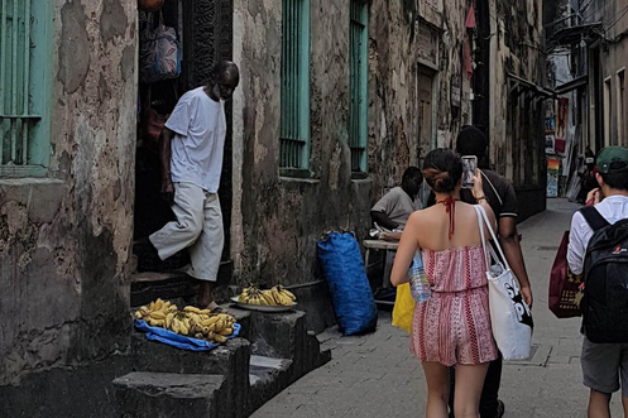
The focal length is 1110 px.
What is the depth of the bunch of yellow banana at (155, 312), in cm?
714.1
